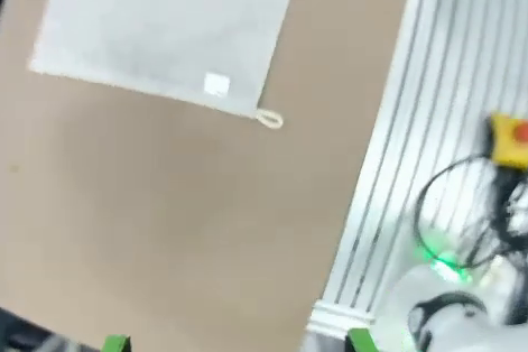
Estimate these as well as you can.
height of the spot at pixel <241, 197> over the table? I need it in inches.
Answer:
0.0 inches.
